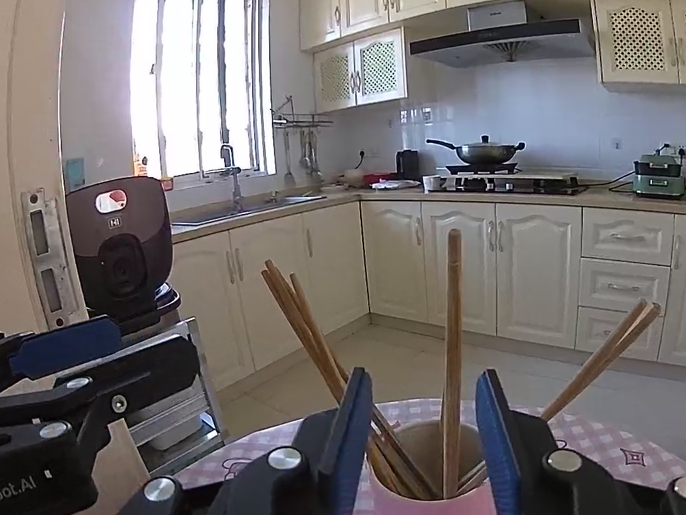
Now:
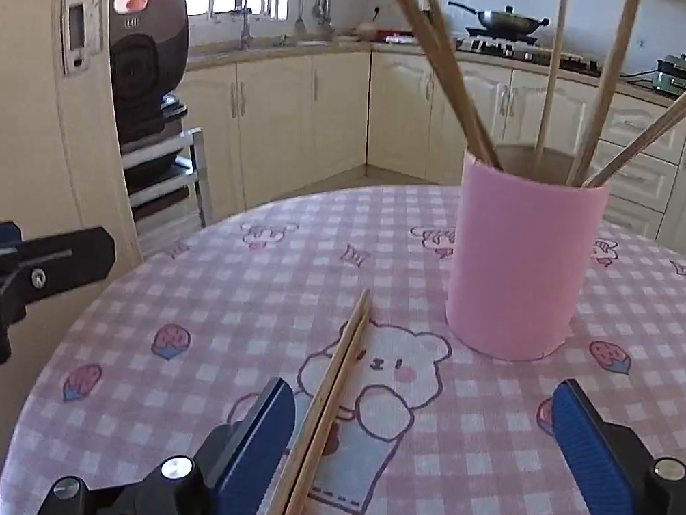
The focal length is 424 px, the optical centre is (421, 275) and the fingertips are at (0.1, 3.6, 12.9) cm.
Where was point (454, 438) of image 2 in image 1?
out of view
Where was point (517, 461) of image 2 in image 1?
out of view
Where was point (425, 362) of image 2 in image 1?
out of view
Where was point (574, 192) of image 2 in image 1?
[453, 501]
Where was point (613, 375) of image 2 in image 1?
out of view
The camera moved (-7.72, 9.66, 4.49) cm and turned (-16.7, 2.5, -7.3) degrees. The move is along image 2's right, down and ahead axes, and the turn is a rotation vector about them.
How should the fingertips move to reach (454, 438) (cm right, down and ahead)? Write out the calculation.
Same point in image 1: out of view, so can't triangulate
Depth by eye: about 19.2 cm
Right of the camera: about 1.5 cm
Down from the camera: about 7.8 cm
Offset = (right, down, depth) - fingertips = (1.5, 7.8, 19.2) - (0.1, 3.6, 12.9) = (1.4, 4.2, 6.3) cm
Would the fingertips close on that exact spot? no
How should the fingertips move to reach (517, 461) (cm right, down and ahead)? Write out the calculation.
Same point in image 1: out of view, so can't triangulate
Depth by eye: about 18.1 cm
Right of the camera: about 4.5 cm
Down from the camera: about 8.8 cm
Offset = (right, down, depth) - fingertips = (4.5, 8.8, 18.1) - (0.1, 3.6, 12.9) = (4.4, 5.2, 5.2) cm
Would the fingertips close on that exact spot? no
